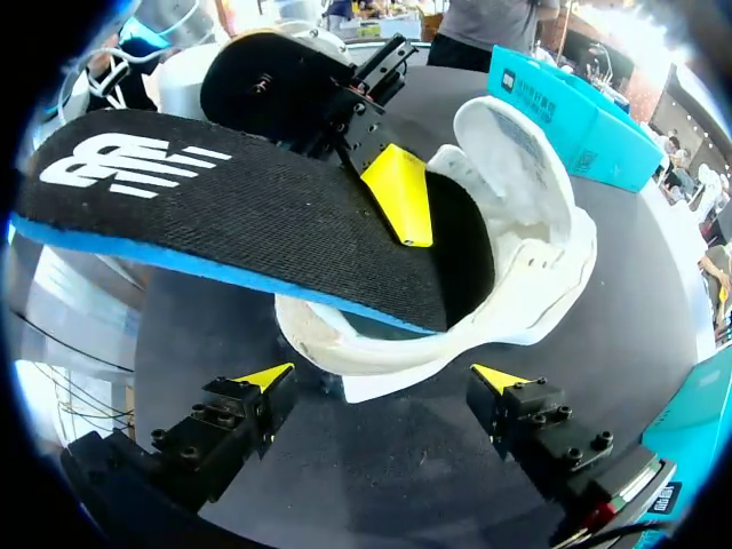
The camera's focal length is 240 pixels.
(1) What's the camera's distance to pixel x=400, y=257, in centimeters?
Solution: 8.1
(2) For the log: distance between pixel x=256, y=315 and pixel x=400, y=257, in centimeters?
Solution: 17.8
(3) what is distance between pixel x=483, y=400 and pixel x=328, y=416
I need it in centimeters.
Solution: 12.8
(4) Checking: how far is pixel x=319, y=182 from pixel x=412, y=482, in centimeters?
Solution: 20.5
(5) From the camera's point of view, is pixel x=412, y=482 more than 31 centimeters away?
Solution: Nope.
(6) Pixel x=256, y=315 or pixel x=483, y=400: which one is farther away from the camera?
Solution: pixel x=256, y=315
(7) How far back from the lens is pixel x=380, y=156, in centimeters?
Solution: 8.6
